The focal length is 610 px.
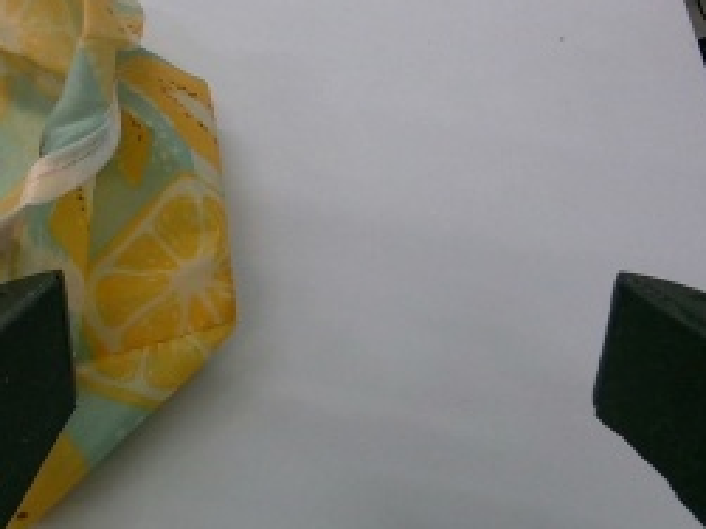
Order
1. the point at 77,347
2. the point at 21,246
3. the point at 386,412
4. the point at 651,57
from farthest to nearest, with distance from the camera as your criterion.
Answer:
the point at 651,57 → the point at 386,412 → the point at 77,347 → the point at 21,246

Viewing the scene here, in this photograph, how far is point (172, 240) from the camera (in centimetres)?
13.7

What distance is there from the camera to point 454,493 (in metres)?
0.15

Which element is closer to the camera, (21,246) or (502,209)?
(21,246)

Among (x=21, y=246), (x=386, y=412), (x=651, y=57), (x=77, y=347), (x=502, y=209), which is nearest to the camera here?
(x=21, y=246)

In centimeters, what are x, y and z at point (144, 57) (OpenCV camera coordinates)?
(-5.8, -5.8, 16.3)

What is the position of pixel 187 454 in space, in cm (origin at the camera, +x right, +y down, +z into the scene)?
(-4.0, 4.5, 14.3)

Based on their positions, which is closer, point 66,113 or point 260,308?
point 66,113

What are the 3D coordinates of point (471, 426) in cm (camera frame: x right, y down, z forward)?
(2.9, 4.0, 15.7)

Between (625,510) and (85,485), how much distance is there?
0.410ft

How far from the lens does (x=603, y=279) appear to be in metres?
0.19

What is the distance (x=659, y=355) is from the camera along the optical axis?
8.9cm

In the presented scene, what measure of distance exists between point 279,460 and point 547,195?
122mm

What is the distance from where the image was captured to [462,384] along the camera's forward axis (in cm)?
16.3

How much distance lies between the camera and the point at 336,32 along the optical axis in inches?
9.75

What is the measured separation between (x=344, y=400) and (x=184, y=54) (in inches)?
5.96

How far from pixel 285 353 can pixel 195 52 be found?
5.29 inches

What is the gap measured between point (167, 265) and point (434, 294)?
7.8 cm

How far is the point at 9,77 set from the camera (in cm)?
14.7

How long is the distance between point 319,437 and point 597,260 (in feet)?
0.33

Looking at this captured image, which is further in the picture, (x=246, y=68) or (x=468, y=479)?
(x=246, y=68)

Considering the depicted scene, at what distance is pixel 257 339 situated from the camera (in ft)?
0.53

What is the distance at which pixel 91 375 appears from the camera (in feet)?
0.42
